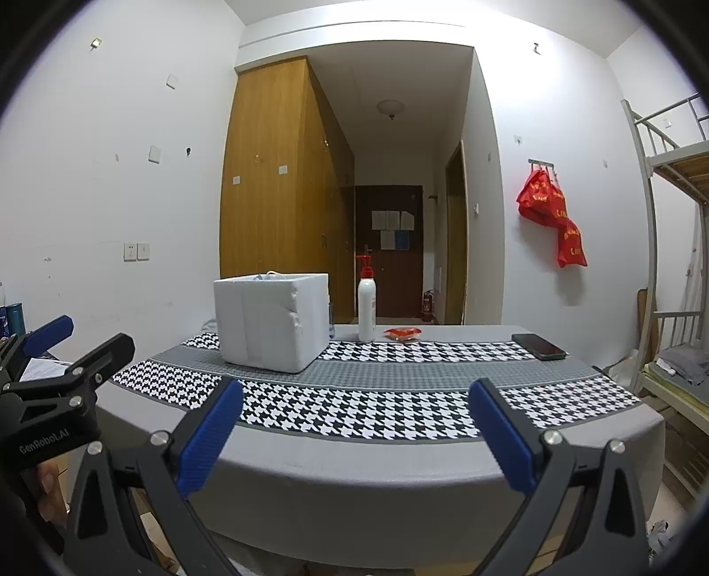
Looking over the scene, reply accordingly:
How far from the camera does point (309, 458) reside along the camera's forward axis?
0.237m

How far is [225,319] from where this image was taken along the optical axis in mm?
460

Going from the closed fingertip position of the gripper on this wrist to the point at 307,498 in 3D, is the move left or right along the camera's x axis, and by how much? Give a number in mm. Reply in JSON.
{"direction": "left", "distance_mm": 47}

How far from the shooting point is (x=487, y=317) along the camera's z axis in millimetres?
1657

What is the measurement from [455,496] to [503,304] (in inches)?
56.75

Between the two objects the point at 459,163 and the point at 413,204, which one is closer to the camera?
the point at 459,163

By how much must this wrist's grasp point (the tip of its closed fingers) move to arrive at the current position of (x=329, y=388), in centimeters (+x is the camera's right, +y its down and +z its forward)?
(-3.9, 9.5, 26.4)

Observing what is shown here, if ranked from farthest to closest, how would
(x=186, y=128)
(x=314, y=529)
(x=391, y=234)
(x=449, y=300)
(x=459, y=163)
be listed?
(x=391, y=234), (x=449, y=300), (x=459, y=163), (x=186, y=128), (x=314, y=529)

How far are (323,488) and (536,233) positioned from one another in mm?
1654

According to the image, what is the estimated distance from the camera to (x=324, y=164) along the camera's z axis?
218.0 centimetres

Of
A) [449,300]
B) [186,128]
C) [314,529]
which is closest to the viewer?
[314,529]

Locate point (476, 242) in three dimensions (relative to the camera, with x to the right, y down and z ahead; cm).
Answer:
(92.1, -45.1, 189.3)

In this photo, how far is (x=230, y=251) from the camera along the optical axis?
1.704 meters

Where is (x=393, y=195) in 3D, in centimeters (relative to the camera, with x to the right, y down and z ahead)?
(57.6, -161.1, 387.7)

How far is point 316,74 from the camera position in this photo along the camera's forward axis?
5.522 feet

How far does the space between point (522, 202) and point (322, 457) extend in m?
1.542

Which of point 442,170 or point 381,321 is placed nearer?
point 442,170

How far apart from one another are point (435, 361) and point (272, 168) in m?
1.617

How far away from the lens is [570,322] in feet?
4.388

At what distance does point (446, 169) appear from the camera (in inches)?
106.65

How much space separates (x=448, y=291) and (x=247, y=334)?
2775mm

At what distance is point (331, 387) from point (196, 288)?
146.0cm

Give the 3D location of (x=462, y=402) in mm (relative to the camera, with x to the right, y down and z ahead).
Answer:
(148, 139, 336)

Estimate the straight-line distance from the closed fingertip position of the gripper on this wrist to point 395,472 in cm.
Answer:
15.5

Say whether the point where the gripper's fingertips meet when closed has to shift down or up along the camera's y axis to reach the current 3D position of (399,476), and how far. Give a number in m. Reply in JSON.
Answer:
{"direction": "down", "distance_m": 0.124}

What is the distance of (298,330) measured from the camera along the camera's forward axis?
0.436 metres

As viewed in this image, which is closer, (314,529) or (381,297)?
(314,529)
